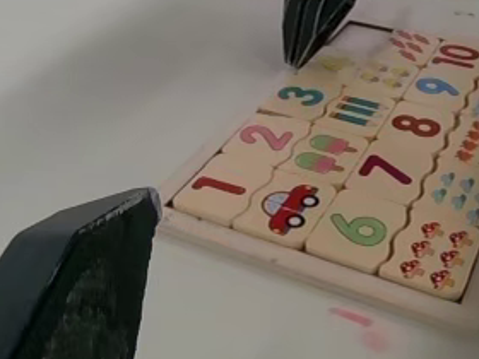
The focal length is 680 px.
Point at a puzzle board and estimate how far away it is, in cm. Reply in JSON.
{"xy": [372, 180], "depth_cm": 26.4}
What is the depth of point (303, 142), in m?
0.285
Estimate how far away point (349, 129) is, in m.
0.294
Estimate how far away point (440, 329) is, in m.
0.208
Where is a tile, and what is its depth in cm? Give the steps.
Location: (356, 228)
Endpoints: (323, 219), (391, 241)
Size in the image = √((391 − 323)² + (241 − 219)²) = 71 px
Physical size ≈ 2.6 cm
Distance from the camera = focal length × physical size / size in the image = 680 × 2.6 / 71 = 24.9 cm
